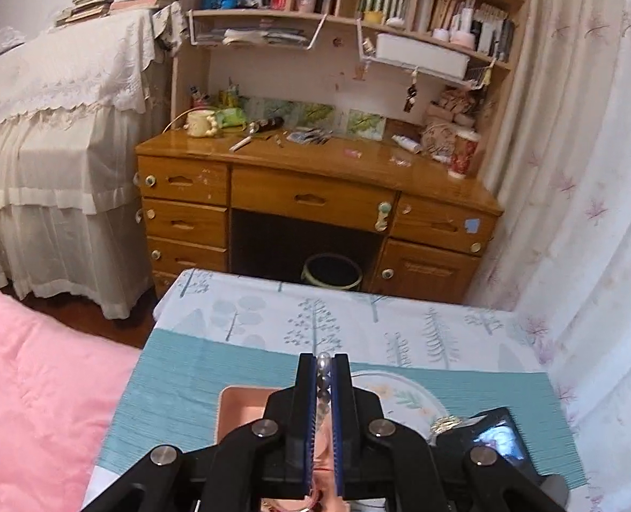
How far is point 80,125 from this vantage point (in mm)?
844

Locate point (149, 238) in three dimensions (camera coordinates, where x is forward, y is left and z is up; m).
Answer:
(1.097, 0.607, 0.071)

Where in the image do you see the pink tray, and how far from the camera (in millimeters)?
(237, 408), 362 millimeters

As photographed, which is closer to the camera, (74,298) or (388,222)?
(388,222)

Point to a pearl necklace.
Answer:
[324, 384]

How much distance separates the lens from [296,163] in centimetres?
91.8

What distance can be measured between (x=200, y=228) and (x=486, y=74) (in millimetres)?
1096

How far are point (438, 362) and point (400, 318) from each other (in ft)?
0.345

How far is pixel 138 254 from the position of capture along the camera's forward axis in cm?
120.3

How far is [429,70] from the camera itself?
2.996 feet

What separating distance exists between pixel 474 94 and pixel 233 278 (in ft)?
3.826

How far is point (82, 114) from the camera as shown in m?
0.846

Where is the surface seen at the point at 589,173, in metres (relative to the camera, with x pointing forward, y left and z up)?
(0.527, -0.604, 0.195)

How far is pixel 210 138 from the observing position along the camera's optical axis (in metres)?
1.033

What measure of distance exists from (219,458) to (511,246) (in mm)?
1002

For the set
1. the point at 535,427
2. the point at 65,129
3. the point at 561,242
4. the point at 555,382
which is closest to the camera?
the point at 535,427

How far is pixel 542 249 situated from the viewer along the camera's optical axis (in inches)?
28.06

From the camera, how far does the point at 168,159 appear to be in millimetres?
931

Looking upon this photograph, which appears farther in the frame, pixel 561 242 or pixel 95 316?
pixel 95 316

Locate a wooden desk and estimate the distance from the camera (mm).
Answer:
(317,194), 956 mm
